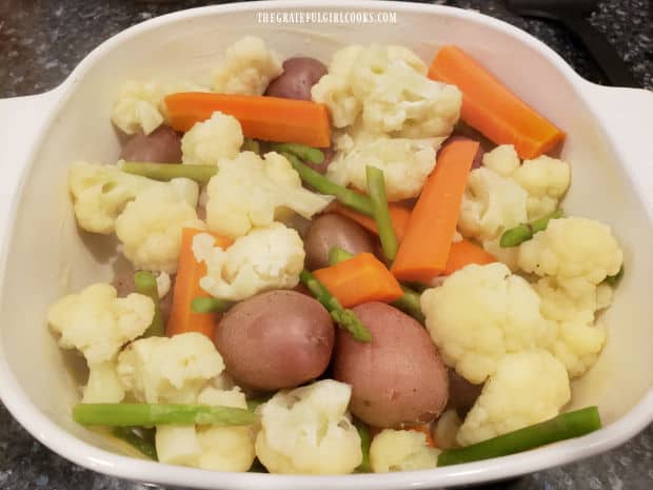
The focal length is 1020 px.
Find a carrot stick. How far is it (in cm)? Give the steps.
Location: (256, 115)
Opposite edges: (165, 102), (330, 125)
Span in pixels = sqrt((330 - 165)^2 + (125 - 102)^2) = 167 px
True span: about 7.6 cm
Distance = focal length * true span / span in pixels = 1020 * 7.6 / 167 = 46.4 cm
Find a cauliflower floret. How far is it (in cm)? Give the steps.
Location: (387, 93)
Opposite edges: (323, 76), (459, 114)
Span in pixels = sqrt((459 - 323)^2 + (114 - 76)^2) = 141 px
True span: about 6.3 cm
Distance = focal length * true span / span in pixels = 1020 * 6.3 / 141 = 45.6 cm
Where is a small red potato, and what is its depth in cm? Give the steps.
Location: (391, 369)
Opposite edges: (357, 306), (420, 422)
Span in pixels = sqrt((420 - 357)^2 + (422 - 306)^2) = 132 px
True span: about 5.0 cm
Distance = focal length * true span / span in pixels = 1020 * 5.0 / 132 = 38.6 cm
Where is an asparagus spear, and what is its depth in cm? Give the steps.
Location: (157, 414)
Opposite edges: (73, 414), (254, 416)
Span in pixels = sqrt((254 - 73)^2 + (416 - 414)^2) = 181 px
True span: about 6.6 cm
Distance = focal length * true span / span in pixels = 1020 * 6.6 / 181 = 37.2 cm
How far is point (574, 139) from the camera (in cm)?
44.6
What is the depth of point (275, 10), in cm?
48.1
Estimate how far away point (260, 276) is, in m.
0.400
